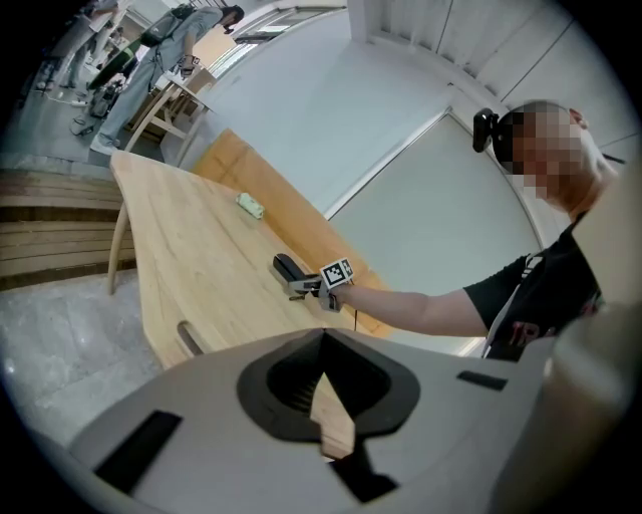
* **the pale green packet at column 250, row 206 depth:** 72.4 cm.
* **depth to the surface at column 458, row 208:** 87.4 cm.
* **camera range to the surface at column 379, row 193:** 97.9 cm.
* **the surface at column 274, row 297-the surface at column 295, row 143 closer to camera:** The surface at column 274, row 297.
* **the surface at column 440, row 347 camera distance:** 96.9 cm.
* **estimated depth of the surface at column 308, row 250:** 87.2 cm.
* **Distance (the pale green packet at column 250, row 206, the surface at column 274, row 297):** 53.1 cm.
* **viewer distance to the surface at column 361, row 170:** 82.3 cm.
